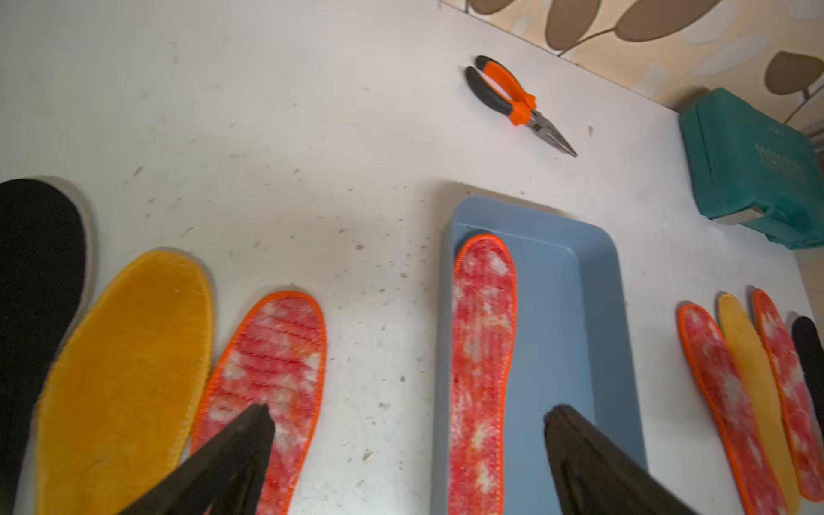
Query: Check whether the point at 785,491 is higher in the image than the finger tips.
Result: no
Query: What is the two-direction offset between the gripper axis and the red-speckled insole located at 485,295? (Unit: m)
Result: 0.07 m right, 0.06 m down
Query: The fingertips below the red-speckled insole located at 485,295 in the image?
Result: yes
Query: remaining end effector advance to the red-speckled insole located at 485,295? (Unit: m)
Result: 0.16 m
